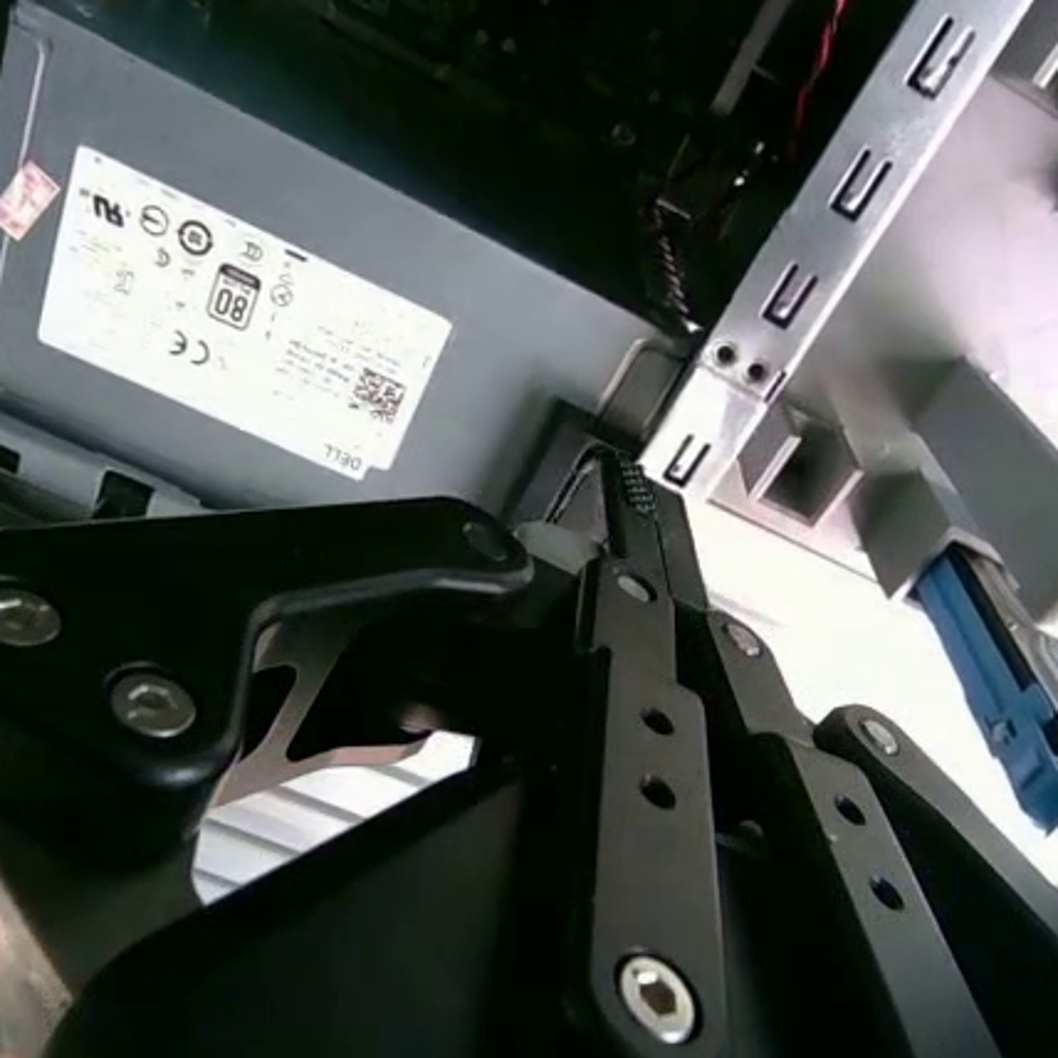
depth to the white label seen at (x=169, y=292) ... 196 millimeters.
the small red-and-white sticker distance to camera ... 186 millimeters.
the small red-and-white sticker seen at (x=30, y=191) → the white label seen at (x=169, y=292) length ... 30 millimeters.
